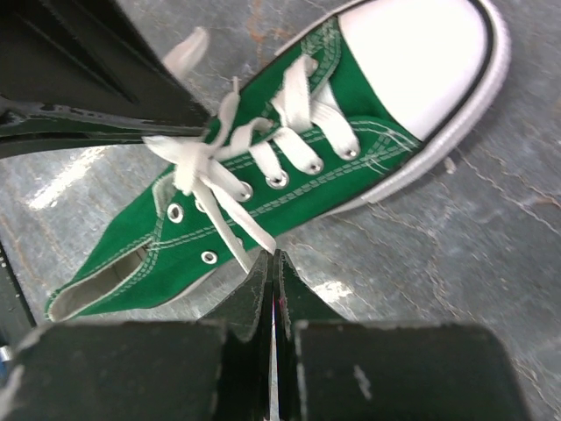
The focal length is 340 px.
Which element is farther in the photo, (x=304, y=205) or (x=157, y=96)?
(x=304, y=205)

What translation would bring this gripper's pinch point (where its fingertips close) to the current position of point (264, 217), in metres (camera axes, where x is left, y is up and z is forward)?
(0.005, 0.018, 0.019)

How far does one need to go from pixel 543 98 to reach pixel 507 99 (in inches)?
0.57

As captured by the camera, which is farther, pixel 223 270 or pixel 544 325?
pixel 223 270

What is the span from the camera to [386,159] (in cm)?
15.2

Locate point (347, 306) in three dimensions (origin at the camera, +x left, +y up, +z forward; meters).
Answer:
(-0.040, -0.056, 0.202)

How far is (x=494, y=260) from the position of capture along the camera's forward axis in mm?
172

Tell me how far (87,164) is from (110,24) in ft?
0.548

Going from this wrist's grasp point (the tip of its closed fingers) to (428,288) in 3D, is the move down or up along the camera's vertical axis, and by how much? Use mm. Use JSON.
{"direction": "down", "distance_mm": 21}

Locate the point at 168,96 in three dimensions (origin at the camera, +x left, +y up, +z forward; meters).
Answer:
(0.047, 0.049, 0.144)

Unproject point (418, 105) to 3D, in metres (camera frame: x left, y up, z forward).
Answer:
(-0.058, 0.044, 0.141)

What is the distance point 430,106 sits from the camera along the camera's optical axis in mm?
141

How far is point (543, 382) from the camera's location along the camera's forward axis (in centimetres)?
17.0

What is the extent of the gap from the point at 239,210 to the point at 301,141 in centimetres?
4.0

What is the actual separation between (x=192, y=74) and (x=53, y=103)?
0.431ft

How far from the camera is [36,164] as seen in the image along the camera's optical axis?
0.944 feet

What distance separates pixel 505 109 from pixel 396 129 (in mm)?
67

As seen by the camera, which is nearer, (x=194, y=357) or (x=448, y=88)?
(x=194, y=357)

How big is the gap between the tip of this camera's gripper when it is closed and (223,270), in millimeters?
90

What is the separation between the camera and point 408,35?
141mm

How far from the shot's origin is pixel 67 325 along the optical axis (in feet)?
0.111

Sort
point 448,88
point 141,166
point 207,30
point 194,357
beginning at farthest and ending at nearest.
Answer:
point 141,166
point 207,30
point 448,88
point 194,357

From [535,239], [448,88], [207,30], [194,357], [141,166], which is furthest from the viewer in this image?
[141,166]

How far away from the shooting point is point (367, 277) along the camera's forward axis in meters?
0.196

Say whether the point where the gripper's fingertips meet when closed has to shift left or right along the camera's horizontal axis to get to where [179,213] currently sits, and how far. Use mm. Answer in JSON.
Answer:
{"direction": "left", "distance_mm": 46}

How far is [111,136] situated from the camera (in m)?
0.134

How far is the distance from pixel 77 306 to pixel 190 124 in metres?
0.119
